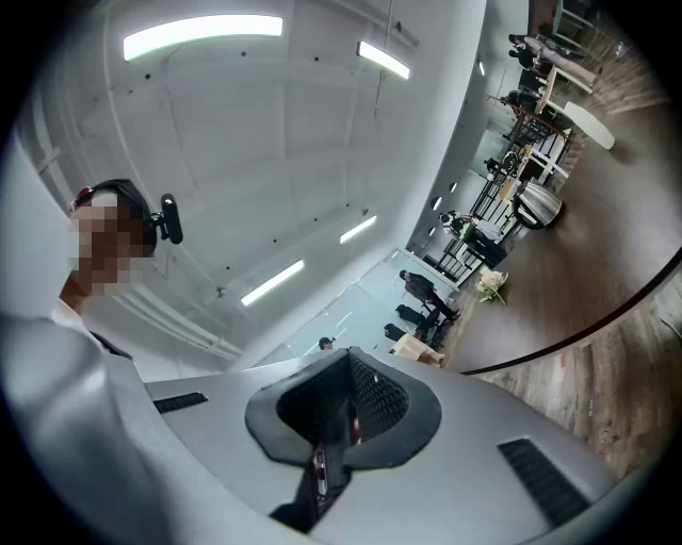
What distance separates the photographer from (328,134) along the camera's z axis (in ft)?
7.507

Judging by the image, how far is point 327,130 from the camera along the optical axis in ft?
7.257

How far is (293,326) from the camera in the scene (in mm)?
3094

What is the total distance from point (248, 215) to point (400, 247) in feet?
13.223

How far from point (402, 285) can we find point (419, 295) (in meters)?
0.570

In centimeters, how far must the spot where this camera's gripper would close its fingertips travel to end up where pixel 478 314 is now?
91.1

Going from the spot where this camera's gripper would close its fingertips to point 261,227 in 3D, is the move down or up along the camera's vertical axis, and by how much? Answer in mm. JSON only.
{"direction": "up", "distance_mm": 822}

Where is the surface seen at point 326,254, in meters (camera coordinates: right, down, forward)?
(-0.547, -0.430, 4.032)

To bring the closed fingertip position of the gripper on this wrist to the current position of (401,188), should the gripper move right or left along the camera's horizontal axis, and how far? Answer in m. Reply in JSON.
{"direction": "right", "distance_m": 1.360}

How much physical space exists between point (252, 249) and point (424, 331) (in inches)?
141.32

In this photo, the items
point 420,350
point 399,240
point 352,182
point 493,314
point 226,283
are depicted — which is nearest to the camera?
point 493,314

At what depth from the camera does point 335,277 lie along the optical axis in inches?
154.92

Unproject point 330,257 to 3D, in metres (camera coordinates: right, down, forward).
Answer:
(-0.447, -0.383, 4.107)

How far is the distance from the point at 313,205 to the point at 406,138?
259.1cm

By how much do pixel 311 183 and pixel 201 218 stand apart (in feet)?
6.316

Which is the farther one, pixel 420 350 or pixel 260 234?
pixel 260 234

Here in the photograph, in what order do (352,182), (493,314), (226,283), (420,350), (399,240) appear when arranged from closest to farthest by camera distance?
(493,314) → (420,350) → (226,283) → (352,182) → (399,240)

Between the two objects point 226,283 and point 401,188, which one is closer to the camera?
point 226,283

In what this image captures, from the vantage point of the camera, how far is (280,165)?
210.9 cm

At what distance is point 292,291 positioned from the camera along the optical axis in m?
3.491

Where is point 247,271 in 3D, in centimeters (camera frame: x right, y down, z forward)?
(-191.9, 0.0, 279.6)

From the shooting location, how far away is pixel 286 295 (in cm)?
338.9

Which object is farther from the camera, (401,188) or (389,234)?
(389,234)

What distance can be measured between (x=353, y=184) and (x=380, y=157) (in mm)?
993

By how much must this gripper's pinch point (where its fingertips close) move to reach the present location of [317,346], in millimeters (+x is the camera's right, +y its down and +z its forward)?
(-595, 1383, 2811)

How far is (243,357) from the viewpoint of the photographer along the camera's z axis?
8.465 feet

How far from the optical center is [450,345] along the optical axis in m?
2.264
